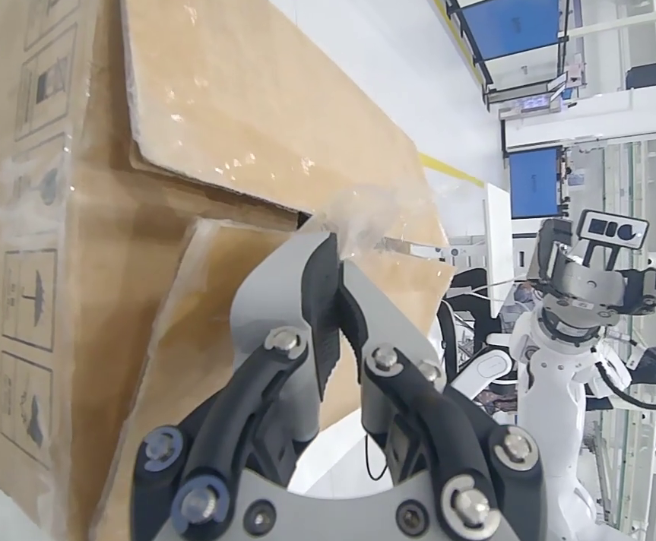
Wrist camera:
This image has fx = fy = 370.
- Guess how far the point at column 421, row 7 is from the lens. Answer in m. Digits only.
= 2.7
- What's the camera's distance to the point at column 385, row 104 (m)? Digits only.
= 2.1
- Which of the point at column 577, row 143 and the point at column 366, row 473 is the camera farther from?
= point at column 577, row 143
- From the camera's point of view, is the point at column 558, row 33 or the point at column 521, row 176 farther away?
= point at column 521, row 176
